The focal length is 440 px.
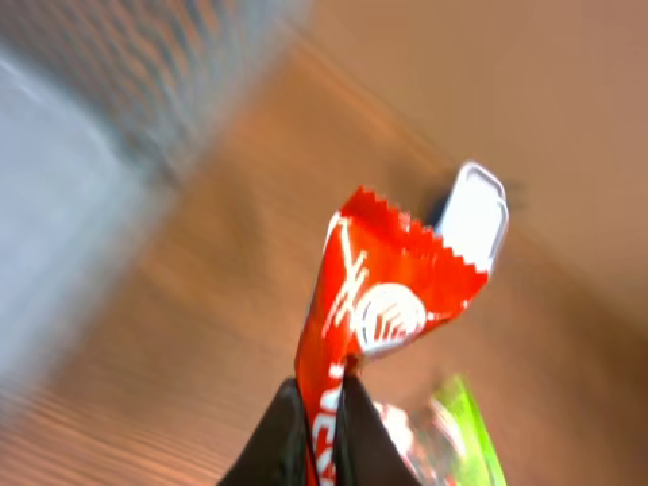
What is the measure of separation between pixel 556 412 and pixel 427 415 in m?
0.28

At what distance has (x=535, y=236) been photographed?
0.76 m

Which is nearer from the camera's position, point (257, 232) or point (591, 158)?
point (257, 232)

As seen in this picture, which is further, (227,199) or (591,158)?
(591,158)

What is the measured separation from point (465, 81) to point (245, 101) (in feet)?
0.91

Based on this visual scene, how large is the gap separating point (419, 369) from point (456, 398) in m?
0.07

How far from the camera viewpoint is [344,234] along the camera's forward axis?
9.4 centimetres

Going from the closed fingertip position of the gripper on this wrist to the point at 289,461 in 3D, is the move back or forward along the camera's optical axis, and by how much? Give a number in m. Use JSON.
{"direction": "back", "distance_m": 0.029}

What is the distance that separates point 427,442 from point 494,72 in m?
0.46

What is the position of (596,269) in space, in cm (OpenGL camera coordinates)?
(48.5, -4.7, -77.5)

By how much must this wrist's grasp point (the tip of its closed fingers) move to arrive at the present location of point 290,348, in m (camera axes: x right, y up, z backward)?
(-0.035, -0.080, -0.374)

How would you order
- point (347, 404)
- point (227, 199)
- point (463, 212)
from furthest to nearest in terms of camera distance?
point (463, 212)
point (227, 199)
point (347, 404)

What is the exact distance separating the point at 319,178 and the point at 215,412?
11.71 inches

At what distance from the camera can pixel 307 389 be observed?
0.09m

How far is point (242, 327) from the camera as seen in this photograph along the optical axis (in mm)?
448

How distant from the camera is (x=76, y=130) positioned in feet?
1.24

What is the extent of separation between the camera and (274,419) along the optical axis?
0.238ft

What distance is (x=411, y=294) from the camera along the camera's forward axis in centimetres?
9.4

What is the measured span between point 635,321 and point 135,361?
92.5 cm

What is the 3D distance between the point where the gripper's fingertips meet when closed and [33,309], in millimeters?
324

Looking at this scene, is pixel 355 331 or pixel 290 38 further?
pixel 290 38

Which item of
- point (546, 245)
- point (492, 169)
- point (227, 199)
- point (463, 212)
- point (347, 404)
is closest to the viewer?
point (347, 404)

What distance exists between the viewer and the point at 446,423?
536mm

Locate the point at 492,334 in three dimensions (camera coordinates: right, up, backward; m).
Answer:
(0.250, -0.136, -0.650)

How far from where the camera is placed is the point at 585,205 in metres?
0.66

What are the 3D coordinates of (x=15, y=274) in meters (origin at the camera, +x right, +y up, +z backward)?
(-0.233, -0.024, -0.328)

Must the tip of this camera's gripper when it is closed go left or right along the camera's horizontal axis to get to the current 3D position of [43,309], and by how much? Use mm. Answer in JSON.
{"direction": "left", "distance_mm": 217}
